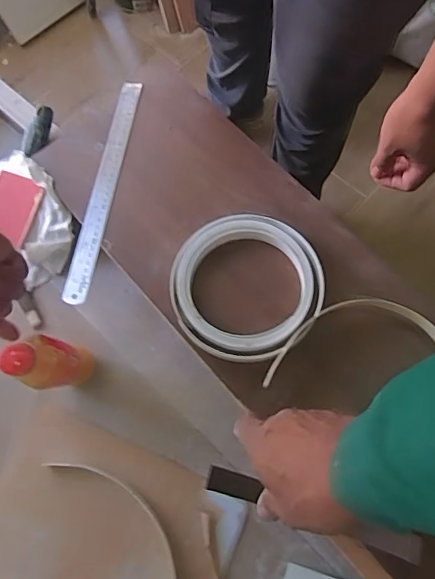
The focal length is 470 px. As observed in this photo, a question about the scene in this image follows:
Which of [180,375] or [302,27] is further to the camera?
[180,375]

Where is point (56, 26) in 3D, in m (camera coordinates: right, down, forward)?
(-0.439, -0.719, 1.266)

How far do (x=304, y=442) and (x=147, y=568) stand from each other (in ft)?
0.98

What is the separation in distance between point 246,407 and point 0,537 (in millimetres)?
306

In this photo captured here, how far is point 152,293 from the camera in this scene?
1.882 feet

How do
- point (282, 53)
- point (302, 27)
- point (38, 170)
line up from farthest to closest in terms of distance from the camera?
point (38, 170), point (282, 53), point (302, 27)

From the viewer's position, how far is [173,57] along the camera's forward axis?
47.89 inches

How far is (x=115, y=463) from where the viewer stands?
0.57 meters

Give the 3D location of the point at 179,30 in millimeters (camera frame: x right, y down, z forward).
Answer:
(-102, -709, 1252)

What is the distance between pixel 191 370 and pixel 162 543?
18.9 cm

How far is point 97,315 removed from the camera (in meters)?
0.63

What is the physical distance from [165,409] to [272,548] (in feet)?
0.64

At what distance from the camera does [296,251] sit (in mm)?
556

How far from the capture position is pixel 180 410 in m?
0.59

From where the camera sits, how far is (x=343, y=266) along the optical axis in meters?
0.57

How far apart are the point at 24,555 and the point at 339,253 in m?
0.49

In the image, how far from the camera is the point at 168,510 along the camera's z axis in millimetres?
543

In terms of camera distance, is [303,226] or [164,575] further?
[303,226]

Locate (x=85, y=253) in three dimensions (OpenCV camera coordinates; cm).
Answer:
(-16.4, -4.6, 59.8)

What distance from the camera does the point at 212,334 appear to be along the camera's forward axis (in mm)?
537

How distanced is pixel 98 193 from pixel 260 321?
27.6 centimetres

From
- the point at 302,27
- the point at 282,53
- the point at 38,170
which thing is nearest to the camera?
the point at 302,27
